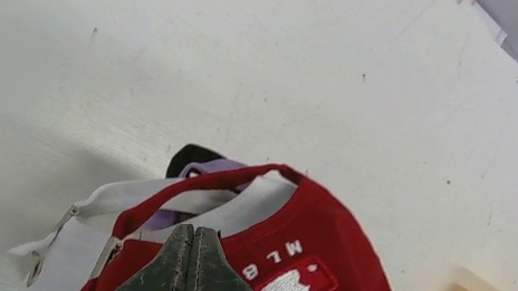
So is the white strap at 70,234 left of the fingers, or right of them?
Left.
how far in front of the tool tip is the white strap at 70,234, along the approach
4.4 centimeters.
